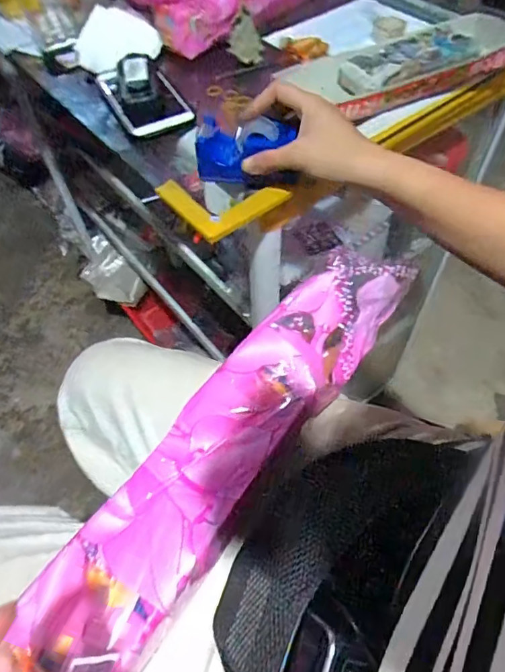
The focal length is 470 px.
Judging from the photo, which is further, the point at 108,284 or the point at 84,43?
the point at 108,284

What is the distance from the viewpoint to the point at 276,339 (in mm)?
387

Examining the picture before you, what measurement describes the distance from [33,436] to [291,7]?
1.344 metres

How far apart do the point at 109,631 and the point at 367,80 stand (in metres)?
0.604

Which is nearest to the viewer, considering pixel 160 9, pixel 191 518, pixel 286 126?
pixel 191 518

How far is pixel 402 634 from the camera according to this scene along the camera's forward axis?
20.5 cm

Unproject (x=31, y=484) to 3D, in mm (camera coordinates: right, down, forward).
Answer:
(-638, 430, 1367)

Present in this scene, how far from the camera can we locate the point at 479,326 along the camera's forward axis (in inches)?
53.35

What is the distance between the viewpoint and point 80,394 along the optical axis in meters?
0.561

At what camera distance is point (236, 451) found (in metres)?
0.356

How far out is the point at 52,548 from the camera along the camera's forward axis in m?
0.437

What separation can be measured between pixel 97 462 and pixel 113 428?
0.069 meters

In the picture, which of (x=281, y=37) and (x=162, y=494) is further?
(x=281, y=37)

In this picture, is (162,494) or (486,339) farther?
(486,339)

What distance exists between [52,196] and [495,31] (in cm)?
175.9

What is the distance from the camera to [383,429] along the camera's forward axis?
419 mm

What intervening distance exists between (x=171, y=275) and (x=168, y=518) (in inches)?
42.00

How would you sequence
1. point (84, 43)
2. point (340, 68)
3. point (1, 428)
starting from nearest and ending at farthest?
1. point (340, 68)
2. point (84, 43)
3. point (1, 428)

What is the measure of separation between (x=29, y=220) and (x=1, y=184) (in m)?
0.248

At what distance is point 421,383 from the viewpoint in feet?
4.709

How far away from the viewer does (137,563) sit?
1.059 ft

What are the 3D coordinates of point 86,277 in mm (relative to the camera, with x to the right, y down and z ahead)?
(-534, -190, 1524)

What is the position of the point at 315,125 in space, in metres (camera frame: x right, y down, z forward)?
(0.057, -0.191, 0.428)
